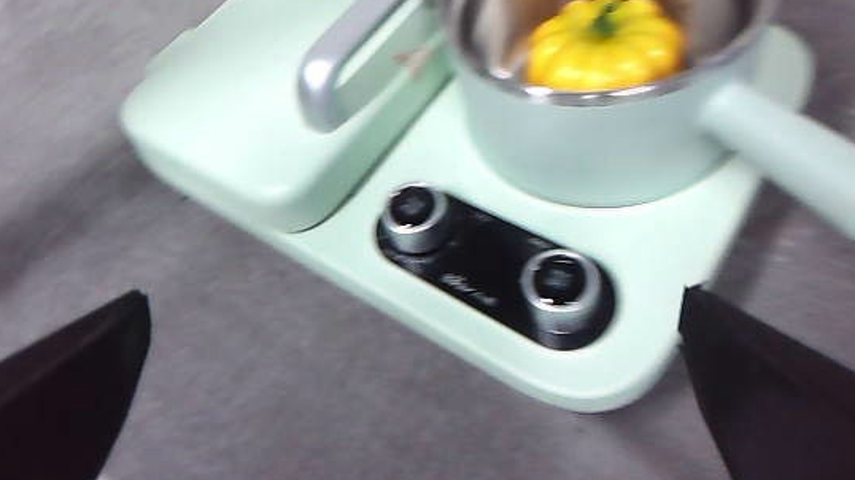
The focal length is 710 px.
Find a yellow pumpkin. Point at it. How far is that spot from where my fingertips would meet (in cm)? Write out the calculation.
Where the fingertips would meet: pixel (418, 313), depth ≈ 12.3 cm
Yellow pumpkin: pixel (606, 43), depth ≈ 36.4 cm
Ahead = object depth - fingertip depth = 36.4 - 12.3 = 24.1 cm
Right of the fingertips ≈ 9.7 cm
Down from the fingertips ≈ -7.9 cm
Straight-line distance = √(ahead² + right² + down²) = √(24.1² + 9.7² + (-7.9)²) = 27.2 cm
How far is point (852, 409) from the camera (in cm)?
8.2
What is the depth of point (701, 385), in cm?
11.3
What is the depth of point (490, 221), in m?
0.371
